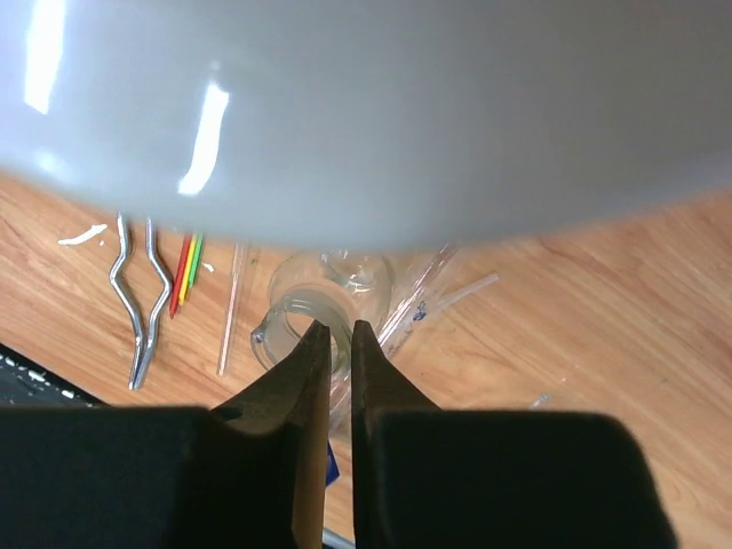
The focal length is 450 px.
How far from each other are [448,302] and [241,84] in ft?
0.451

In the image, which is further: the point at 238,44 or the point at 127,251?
the point at 127,251

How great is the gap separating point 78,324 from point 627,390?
1.028ft

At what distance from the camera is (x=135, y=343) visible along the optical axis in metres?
0.258

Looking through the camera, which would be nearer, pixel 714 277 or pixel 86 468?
pixel 86 468

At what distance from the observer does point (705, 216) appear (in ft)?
0.614

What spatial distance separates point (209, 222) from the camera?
0.223 m

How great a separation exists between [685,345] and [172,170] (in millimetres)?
262

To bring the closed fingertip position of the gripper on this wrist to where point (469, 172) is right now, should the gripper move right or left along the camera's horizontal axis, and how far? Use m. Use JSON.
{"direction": "right", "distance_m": 0.052}

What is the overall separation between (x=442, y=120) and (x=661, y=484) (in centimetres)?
24.3

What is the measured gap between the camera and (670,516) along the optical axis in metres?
0.263

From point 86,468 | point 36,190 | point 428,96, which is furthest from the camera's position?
point 36,190

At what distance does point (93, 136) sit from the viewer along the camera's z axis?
20.6cm

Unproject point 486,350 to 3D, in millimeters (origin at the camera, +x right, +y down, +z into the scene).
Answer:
(65, 41, 232)

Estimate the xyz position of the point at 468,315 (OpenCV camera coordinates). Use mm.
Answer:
(53, 22, 224)

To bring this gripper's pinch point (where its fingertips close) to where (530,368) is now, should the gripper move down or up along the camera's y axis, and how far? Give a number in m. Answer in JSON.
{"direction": "down", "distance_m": 0.032}

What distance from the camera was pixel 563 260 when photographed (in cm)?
20.5

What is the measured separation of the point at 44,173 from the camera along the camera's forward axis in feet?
0.738

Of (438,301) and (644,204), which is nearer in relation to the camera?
(644,204)

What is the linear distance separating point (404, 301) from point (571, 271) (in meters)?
0.080

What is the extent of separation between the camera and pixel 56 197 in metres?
0.230

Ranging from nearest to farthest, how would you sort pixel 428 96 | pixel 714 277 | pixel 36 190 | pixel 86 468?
pixel 86 468, pixel 428 96, pixel 714 277, pixel 36 190

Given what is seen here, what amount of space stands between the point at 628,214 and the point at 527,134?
0.060 meters

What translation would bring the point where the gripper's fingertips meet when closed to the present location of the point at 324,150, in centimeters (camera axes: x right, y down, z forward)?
(-1.0, -7.3, 4.6)

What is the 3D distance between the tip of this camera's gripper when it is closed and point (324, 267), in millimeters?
64

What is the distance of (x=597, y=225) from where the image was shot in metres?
0.196

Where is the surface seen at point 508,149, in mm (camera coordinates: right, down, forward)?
(59, -50, 180)
